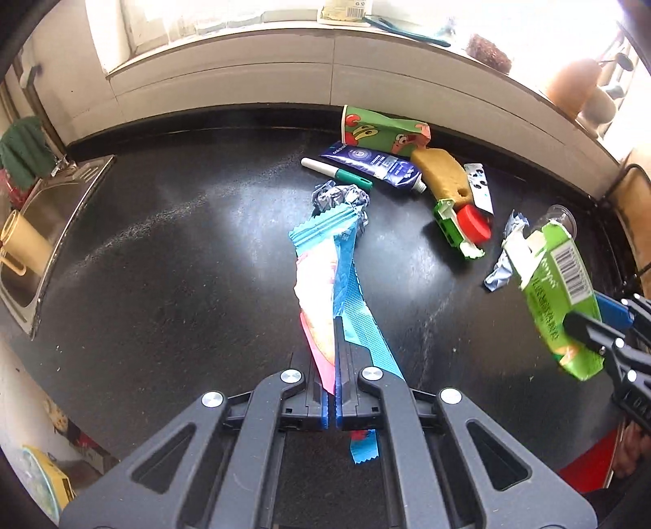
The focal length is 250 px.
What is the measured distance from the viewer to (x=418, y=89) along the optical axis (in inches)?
11.24

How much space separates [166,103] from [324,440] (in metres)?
0.555

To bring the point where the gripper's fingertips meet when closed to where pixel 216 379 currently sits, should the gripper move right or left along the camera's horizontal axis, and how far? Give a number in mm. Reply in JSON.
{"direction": "left", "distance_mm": 101}

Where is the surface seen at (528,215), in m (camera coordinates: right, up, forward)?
(0.335, 0.083, 0.313)

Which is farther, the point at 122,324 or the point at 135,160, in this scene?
the point at 135,160

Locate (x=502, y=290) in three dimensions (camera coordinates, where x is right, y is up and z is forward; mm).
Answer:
(213, -30, 250)

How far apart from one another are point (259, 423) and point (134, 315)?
251 millimetres

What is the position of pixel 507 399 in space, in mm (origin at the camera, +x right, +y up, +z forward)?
(197, -146, 191)

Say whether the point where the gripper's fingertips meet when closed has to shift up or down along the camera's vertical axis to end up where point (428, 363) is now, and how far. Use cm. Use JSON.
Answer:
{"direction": "down", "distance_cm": 5.8}

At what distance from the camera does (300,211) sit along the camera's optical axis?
282 millimetres

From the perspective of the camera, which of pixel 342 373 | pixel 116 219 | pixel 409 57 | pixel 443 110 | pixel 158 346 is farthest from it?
pixel 443 110

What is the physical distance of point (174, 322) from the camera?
0.709ft

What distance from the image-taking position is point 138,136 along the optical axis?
1.197 ft

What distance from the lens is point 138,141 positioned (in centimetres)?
36.3

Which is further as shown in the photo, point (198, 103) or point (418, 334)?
point (198, 103)

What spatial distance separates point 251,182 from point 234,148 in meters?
0.091

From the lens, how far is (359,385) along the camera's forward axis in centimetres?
7.7

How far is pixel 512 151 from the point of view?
330 mm

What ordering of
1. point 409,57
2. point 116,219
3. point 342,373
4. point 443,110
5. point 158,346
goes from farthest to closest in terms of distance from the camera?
point 443,110
point 116,219
point 409,57
point 158,346
point 342,373

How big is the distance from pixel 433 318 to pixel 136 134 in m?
0.620

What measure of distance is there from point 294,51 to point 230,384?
41.4cm

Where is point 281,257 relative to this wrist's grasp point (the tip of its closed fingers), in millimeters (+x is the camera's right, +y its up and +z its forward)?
(-47, 43, 124)

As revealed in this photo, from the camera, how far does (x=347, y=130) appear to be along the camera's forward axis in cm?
30.3

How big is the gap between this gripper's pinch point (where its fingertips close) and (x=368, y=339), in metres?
0.023

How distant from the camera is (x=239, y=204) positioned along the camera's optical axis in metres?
0.285

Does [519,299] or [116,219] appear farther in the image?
[116,219]

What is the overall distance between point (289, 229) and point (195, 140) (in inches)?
10.54
